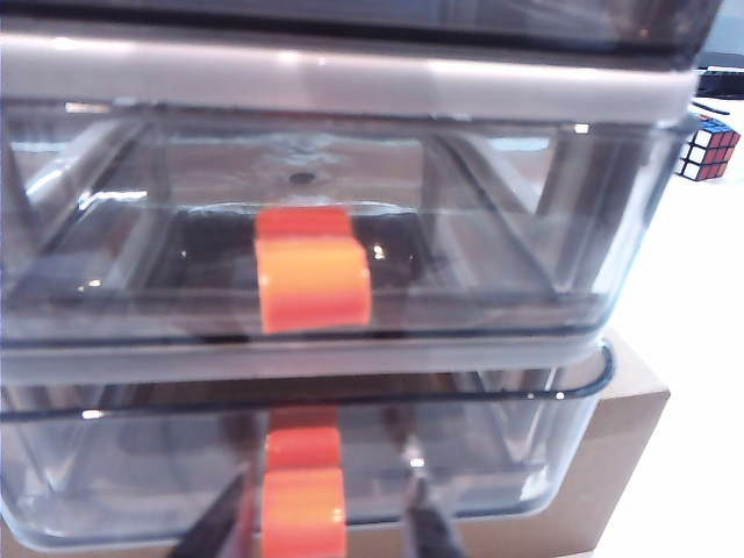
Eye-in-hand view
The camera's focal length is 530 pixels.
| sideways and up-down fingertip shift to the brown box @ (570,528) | 8.5 cm right, then 11.3 cm down |
